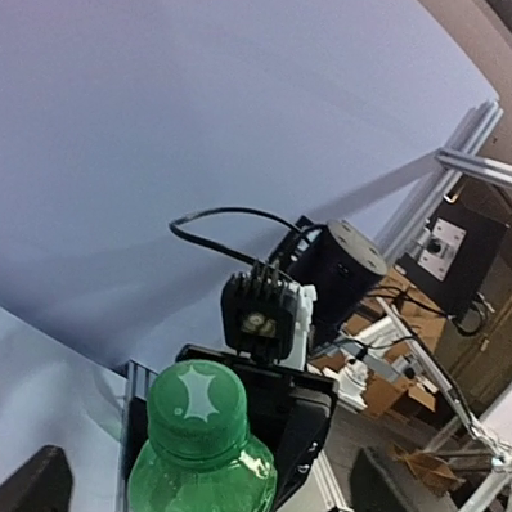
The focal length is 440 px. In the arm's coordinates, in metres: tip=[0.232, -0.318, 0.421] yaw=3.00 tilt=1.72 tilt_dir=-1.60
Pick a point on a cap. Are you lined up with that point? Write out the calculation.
Cap: at (196, 400)
Going straight down, the gripper lands: below the picture
Error right in the picture ~ -0.005 m
Error up in the picture ~ 0.026 m
Picture right, in the arm's axes = (cos(yaw), sin(yaw)) = (cos(3.00), sin(3.00)) = (-0.990, 0.141)
Picture up, in the arm's axes = (-sin(yaw), cos(yaw)) = (-0.141, -0.990)
Move = error right * picture right + error up * picture up = -0.005 * (-0.990, 0.141) + 0.026 * (-0.141, -0.990) = (0.001, -0.026) m
Goal = tip + move = (0.232, -0.318) + (0.001, -0.026) = (0.233, -0.344) m
Length of the move = sqrt(0.001**2 + (-0.026)**2) = 0.026 m
Lined up (within 0.02 m)? 0.026 >= 0.02, so no
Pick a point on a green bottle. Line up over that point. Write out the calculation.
Green bottle: at (202, 479)
Going straight down, the gripper lands: below the picture
Error right in the picture ~ 0.015 m
Error up in the picture ~ 0.025 m
Picture right, in the arm's axes = (cos(yaw), sin(yaw)) = (cos(3.00), sin(3.00)) = (-0.990, 0.141)
Picture up, in the arm's axes = (-sin(yaw), cos(yaw)) = (-0.141, -0.990)
Move = error right * picture right + error up * picture up = 0.015 * (-0.990, 0.141) + 0.025 * (-0.141, -0.990) = (-0.018, -0.023) m
Goal = tip + move = (0.232, -0.318) + (-0.018, -0.023) = (0.214, -0.341) m
Length of the move = sqrt((-0.018)**2 + (-0.023)**2) = 0.029 m
Lined up before moving (within 0.02 m)? 0.029 >= 0.02, so no
